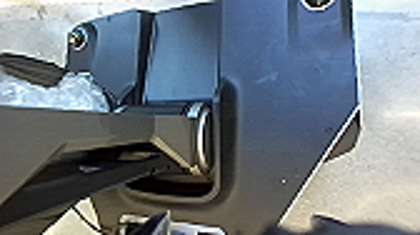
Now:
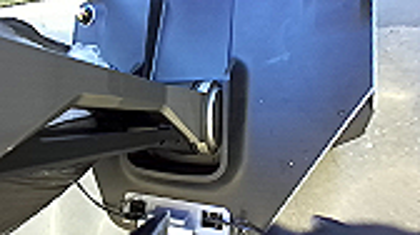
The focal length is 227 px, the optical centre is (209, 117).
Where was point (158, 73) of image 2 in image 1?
[151, 93]
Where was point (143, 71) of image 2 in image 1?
[136, 91]
